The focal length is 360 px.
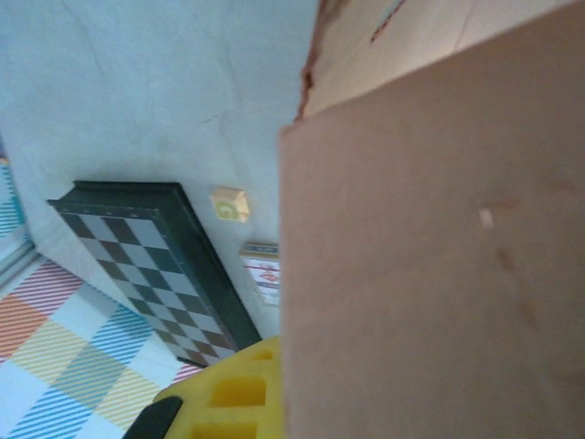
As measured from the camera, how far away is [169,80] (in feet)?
0.939

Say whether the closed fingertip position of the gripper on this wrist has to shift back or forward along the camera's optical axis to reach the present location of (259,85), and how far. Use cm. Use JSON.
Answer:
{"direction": "forward", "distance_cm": 16.5}

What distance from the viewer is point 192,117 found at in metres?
0.302

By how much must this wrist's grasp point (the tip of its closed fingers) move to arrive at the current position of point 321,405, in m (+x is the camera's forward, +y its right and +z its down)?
(-0.043, 0.003, -0.009)

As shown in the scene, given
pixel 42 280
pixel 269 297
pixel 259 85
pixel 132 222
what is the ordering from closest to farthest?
pixel 259 85, pixel 132 222, pixel 269 297, pixel 42 280

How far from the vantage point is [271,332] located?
0.509m

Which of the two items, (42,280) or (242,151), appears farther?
(42,280)

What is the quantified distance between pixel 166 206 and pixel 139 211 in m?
0.028

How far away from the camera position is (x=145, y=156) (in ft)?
1.182

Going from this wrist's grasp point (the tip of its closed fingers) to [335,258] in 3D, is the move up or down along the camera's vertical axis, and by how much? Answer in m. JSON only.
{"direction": "up", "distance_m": 0.029}

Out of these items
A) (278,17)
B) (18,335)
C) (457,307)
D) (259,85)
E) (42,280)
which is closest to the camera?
(457,307)

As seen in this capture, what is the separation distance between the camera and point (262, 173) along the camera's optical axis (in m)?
0.313

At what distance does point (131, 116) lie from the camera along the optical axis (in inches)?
13.04

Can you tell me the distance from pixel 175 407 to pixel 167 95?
0.285 m

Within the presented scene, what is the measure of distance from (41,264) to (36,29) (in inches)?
22.12

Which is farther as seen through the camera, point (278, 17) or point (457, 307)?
point (278, 17)

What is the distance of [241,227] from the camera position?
375 mm

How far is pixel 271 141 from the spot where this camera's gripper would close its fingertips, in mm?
218

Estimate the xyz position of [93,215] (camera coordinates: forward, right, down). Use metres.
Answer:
(0.399, -0.218, -0.006)

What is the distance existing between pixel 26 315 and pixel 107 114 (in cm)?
52.9

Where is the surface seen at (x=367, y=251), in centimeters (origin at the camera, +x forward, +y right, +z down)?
(5.6, 1.3, 0.5)

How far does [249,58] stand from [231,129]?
0.063 metres

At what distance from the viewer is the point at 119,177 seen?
403mm

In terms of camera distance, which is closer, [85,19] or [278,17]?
[278,17]

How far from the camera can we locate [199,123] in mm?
303

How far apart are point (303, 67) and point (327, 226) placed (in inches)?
7.93

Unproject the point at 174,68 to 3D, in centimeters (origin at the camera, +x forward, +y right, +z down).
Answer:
(27.6, -8.8, -11.8)
